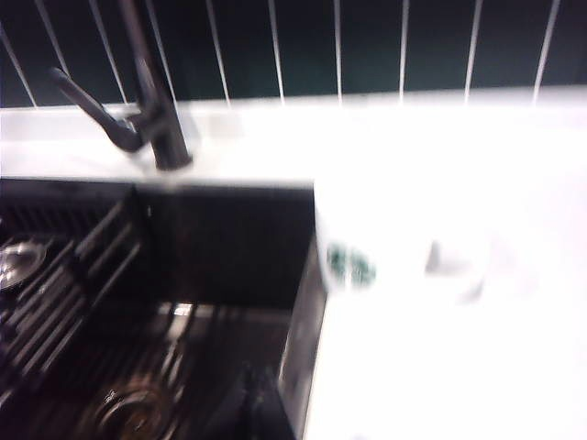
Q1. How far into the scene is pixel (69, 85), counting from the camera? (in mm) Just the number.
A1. 443

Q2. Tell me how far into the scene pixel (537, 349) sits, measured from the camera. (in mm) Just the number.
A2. 277

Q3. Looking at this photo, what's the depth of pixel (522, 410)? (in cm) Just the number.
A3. 24.6

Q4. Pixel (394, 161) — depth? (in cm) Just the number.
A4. 34.6

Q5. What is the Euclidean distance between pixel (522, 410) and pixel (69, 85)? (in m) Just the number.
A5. 0.493

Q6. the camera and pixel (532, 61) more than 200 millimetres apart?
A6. Yep.

